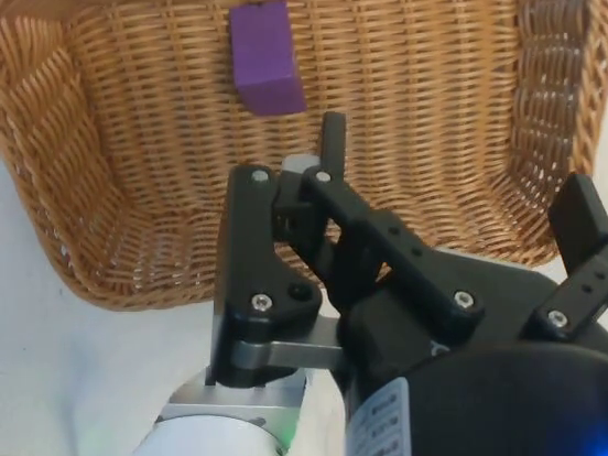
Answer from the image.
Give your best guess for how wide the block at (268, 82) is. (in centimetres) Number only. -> 3.2
